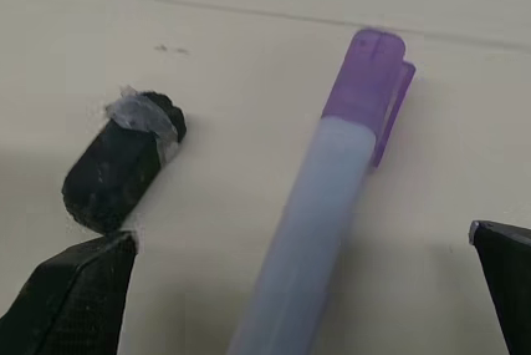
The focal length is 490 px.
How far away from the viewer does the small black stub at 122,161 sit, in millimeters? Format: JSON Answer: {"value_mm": 128}
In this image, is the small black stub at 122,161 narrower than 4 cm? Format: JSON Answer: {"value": true}
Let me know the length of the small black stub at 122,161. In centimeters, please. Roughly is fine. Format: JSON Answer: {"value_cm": 4}
